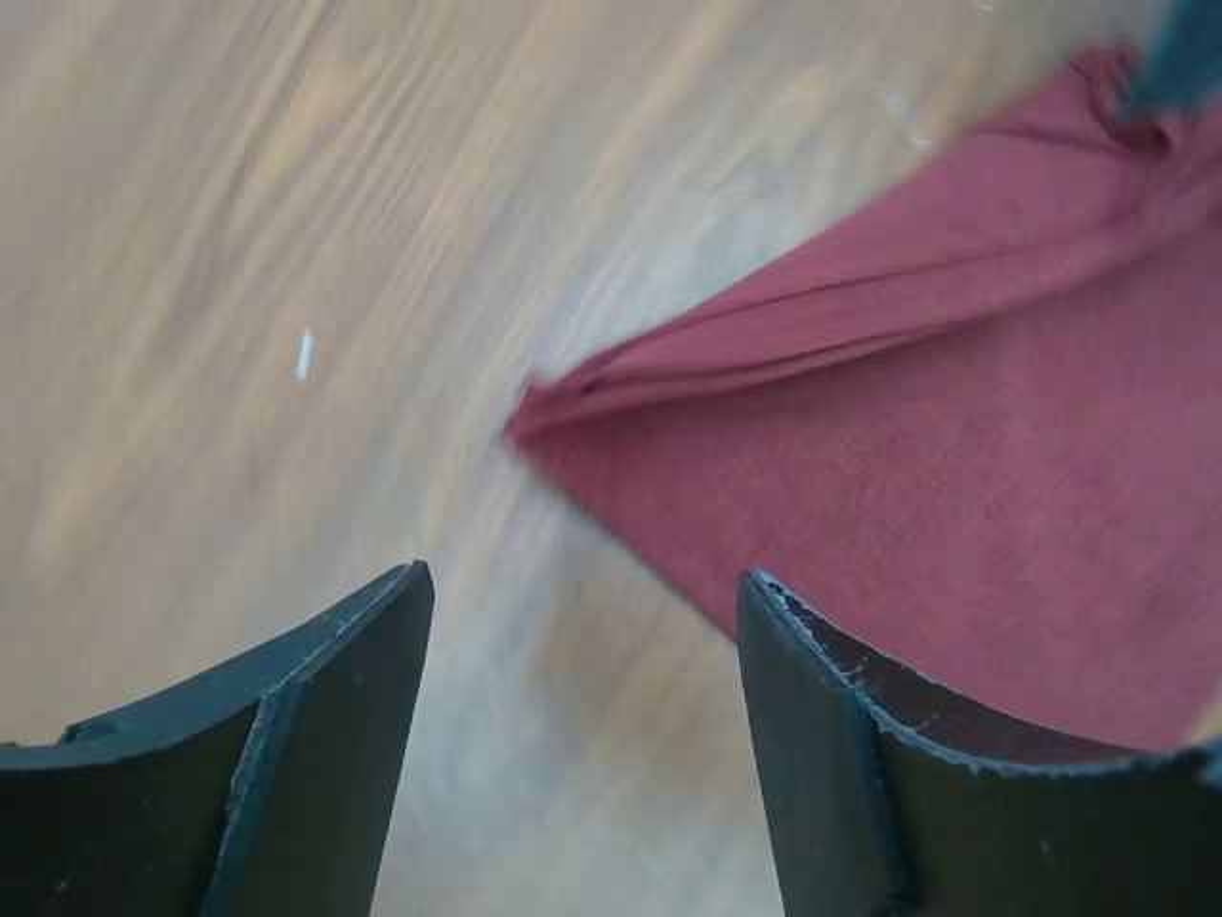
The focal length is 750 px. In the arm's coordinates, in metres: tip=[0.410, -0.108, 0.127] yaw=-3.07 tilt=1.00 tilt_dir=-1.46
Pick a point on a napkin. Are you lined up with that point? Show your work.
Napkin: at (917, 442)
Where the gripper would land if lowered straight down: (614, 585)
Error right in the picture ≈ 0.105 m
Error up in the picture ≈ 0.050 m
Picture right, in the arm's axes = (cos(yaw), sin(yaw)) = (cos(-3.07), sin(-3.07)) = (-0.997, -0.072)
Picture up, in the arm's axes = (-sin(yaw), cos(yaw)) = (0.072, -0.997)
Move = error right × picture right + error up × picture up = 0.105 × (-0.997, -0.072) + 0.050 × (0.072, -0.997) = (-0.101, -0.057) m
New position = tip + move = (0.410, -0.108) + (-0.101, -0.057) = (0.309, -0.165) m
Distance to move = √((-0.101)² + (-0.057)²) = 0.116 m
Lined up (within 0.02 m)? 0.116 ≥ 0.02, so no
